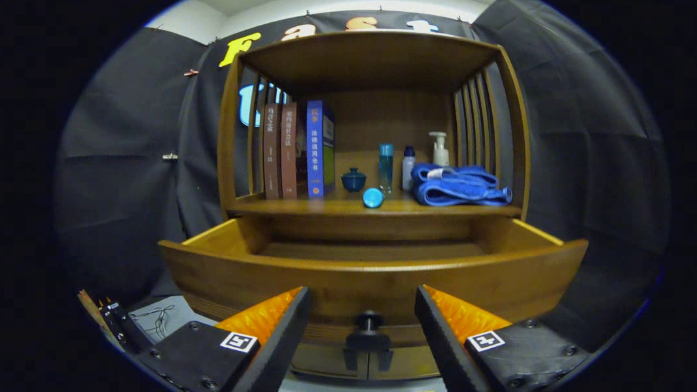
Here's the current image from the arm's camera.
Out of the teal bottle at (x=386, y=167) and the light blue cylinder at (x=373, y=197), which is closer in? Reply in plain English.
In this photo, of the teal bottle at (x=386, y=167) and the light blue cylinder at (x=373, y=197), the one closer to the camera is the light blue cylinder.
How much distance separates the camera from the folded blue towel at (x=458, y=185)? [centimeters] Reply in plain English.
Along the camera's viewing axis, the folded blue towel at (x=458, y=185) is 33.9 cm out.
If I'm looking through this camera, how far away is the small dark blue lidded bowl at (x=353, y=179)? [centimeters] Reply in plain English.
From the lens, the small dark blue lidded bowl at (x=353, y=179) is about 55.1 cm away.
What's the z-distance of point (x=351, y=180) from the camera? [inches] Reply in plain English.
The distance from the camera to point (x=351, y=180) is 21.8 in.
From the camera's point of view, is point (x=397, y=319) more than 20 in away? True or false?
False.
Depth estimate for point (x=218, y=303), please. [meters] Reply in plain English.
Point (x=218, y=303) lies at roughly 0.193 m from the camera.
